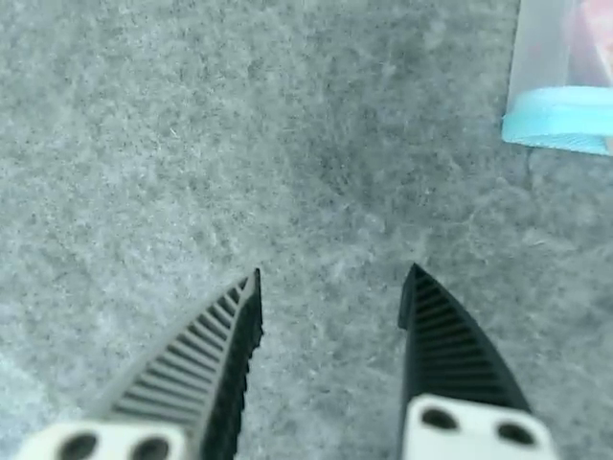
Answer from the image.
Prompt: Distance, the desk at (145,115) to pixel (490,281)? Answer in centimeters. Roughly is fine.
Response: about 16 centimeters

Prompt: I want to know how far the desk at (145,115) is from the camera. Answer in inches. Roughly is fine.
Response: about 7 inches

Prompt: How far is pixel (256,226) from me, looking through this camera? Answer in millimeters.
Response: about 183 millimeters

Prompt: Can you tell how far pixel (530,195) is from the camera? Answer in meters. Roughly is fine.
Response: about 0.18 meters

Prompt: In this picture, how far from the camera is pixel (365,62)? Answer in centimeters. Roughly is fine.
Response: about 18 centimeters

